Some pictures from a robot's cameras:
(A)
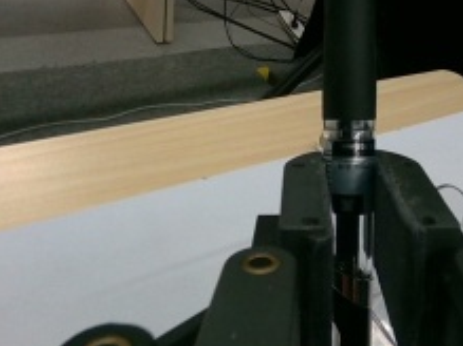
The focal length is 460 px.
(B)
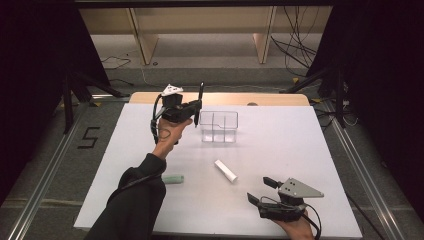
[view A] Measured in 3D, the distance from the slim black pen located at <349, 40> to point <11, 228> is 0.30 metres.
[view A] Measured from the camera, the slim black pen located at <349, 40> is 0.08 metres away.
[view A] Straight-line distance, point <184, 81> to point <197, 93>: 0.08 metres.
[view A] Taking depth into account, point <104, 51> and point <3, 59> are 0.30 metres apart.
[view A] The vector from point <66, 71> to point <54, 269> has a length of 1.41 metres.
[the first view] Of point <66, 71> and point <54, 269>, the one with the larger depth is point <66, 71>.
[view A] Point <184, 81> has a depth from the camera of 1.62 metres.
